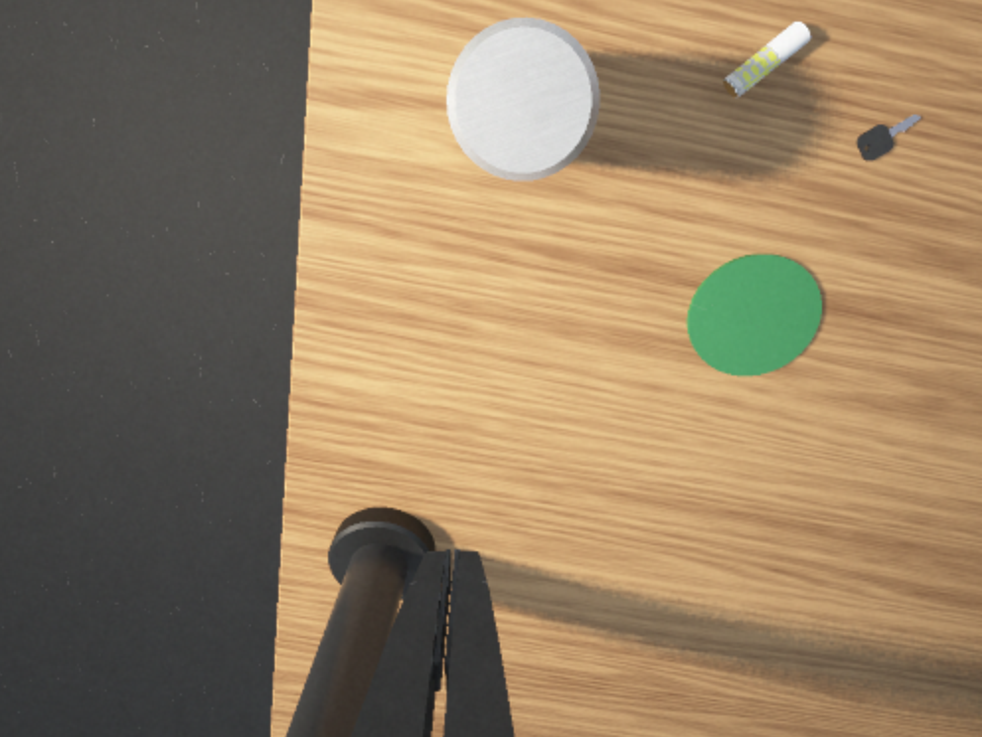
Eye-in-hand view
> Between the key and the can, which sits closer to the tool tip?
can
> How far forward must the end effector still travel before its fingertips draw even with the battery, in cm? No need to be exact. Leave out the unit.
25
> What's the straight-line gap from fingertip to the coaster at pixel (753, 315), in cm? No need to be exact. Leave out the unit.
33
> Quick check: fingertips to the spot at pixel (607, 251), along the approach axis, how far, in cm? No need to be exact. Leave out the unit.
26
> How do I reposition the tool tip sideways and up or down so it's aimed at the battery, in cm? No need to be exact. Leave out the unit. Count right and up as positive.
(17, 12)
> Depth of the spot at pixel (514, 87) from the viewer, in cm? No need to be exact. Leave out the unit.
22
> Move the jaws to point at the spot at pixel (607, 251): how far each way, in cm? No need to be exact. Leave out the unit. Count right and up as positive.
(9, 0)
